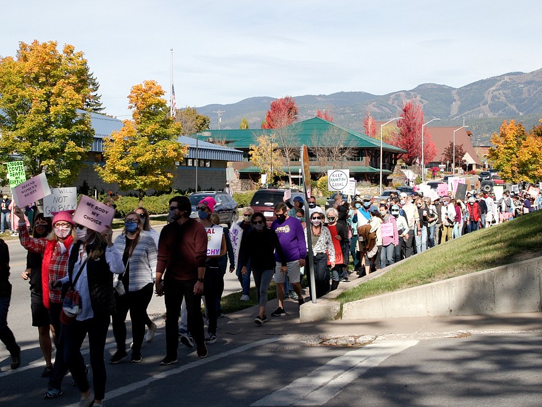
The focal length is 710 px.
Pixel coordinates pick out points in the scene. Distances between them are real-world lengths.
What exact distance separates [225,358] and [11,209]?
21585 mm

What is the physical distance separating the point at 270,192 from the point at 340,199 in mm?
10136

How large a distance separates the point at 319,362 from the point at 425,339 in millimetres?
1641

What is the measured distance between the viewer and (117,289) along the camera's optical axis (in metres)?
7.77

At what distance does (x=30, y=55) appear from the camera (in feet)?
102

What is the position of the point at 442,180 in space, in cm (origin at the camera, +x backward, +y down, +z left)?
(-7920, -249, -1892)

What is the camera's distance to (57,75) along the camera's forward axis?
31256mm

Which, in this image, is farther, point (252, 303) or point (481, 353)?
point (252, 303)

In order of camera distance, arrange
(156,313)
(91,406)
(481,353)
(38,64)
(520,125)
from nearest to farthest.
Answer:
(91,406) < (481,353) < (156,313) < (38,64) < (520,125)

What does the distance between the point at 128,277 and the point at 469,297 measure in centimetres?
486

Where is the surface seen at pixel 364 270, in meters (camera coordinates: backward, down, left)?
(-17.10, 1.60, -2.23)

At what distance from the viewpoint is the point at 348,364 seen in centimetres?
804

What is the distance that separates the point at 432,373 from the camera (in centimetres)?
730

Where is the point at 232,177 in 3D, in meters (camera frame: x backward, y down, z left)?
(-49.81, -1.80, 2.68)

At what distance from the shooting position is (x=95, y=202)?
6522mm

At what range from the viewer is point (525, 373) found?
705 centimetres

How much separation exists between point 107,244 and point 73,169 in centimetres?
2663

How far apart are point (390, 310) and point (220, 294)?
2.56 m

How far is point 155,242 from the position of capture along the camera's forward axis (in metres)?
8.95

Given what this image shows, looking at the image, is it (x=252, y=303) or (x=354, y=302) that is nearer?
(x=354, y=302)

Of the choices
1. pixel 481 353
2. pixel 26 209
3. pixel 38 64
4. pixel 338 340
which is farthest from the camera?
pixel 38 64

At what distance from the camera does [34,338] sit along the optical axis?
10.2m

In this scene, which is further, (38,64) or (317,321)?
(38,64)
